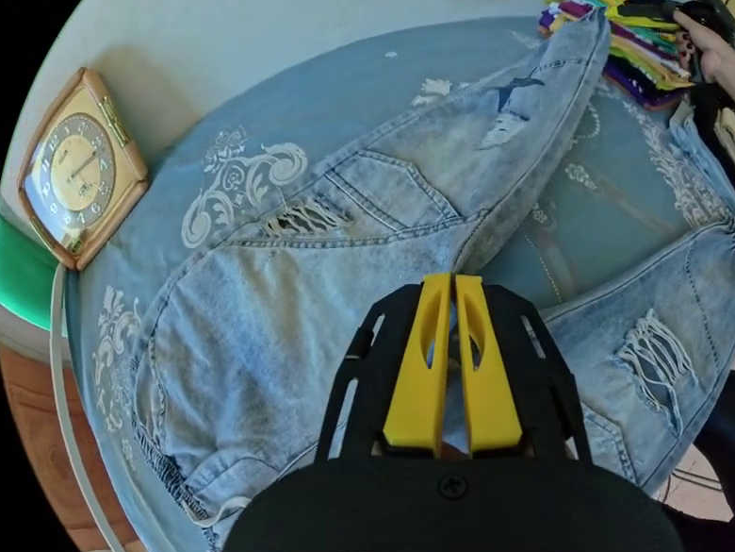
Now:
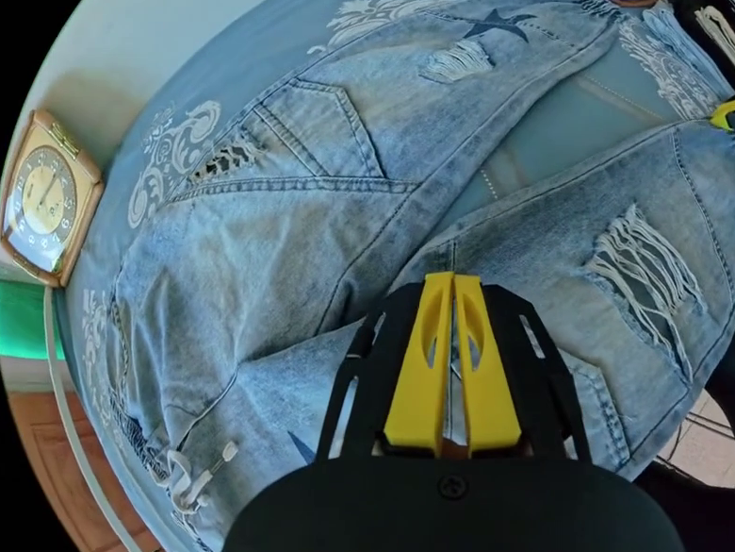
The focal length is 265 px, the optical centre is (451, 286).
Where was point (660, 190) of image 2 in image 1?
[670, 293]
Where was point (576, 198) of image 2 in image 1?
[618, 302]
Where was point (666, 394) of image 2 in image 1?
[663, 445]
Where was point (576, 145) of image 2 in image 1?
[615, 257]
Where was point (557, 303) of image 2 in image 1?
[594, 380]
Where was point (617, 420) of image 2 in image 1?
[629, 464]
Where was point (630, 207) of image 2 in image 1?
[649, 310]
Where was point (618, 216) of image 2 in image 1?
[642, 316]
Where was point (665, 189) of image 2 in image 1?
[674, 292]
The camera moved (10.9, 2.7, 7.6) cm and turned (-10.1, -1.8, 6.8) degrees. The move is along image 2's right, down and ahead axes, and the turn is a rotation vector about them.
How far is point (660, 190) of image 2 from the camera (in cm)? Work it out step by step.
Same point in image 1: (670, 293)
Lens distortion: too large to triangulate
Depth ≈ 25.2 cm
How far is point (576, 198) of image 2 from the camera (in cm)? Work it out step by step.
Same point in image 1: (618, 302)
Lens distortion: too large to triangulate
Depth ≈ 24.9 cm
